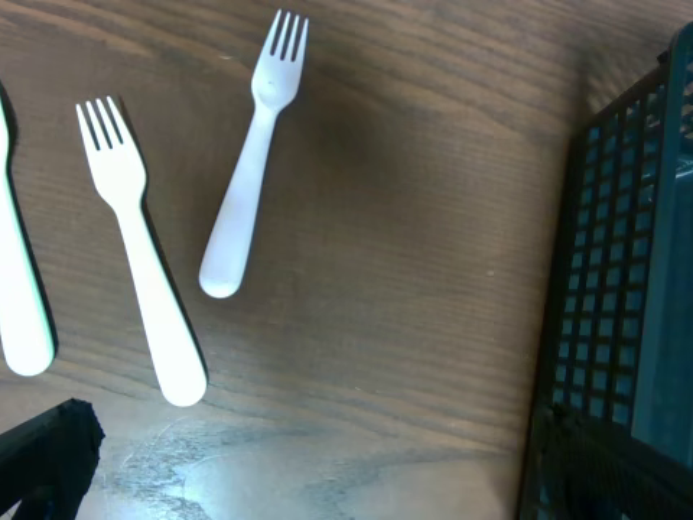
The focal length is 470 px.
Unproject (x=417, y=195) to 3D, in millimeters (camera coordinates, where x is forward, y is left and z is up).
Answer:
(273, -40, 37)

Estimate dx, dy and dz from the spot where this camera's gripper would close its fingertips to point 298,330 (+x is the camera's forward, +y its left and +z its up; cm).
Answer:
(15.6, 1.8, -0.4)

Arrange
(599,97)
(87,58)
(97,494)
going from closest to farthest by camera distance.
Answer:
(97,494) → (87,58) → (599,97)

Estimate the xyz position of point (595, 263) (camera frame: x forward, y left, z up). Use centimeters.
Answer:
(24.6, -12.6, -0.2)

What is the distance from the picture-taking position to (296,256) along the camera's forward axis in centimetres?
25.5

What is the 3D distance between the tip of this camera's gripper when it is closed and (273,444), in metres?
0.162

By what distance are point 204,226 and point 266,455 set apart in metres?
0.125

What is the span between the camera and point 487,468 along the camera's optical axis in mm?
264

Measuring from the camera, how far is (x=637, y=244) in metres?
0.220

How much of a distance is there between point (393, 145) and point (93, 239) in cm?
17.2

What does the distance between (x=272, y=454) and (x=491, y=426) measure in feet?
0.401

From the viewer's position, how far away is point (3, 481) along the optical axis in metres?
0.066

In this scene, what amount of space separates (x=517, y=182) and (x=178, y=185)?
0.644ft

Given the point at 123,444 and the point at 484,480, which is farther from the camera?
the point at 484,480

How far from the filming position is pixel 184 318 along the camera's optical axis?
0.239 meters

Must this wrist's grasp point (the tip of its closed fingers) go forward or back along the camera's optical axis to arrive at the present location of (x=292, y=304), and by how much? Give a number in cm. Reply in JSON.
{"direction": "forward", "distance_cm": 15.7}

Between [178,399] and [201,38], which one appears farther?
[201,38]

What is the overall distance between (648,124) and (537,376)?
14.1 centimetres

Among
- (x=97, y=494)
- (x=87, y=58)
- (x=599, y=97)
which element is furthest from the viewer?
(x=599, y=97)

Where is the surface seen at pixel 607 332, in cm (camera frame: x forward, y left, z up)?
(22.5, -12.0, -3.4)

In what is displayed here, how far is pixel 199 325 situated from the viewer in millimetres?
240

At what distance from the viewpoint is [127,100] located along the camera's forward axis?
0.245m

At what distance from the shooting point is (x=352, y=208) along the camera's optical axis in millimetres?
264

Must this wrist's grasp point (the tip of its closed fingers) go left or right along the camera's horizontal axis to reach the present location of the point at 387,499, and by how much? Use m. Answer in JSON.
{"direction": "right", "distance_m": 0.029}

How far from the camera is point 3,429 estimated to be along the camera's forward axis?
216 millimetres

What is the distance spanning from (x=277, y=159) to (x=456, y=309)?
0.430 feet

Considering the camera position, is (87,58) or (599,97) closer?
(87,58)
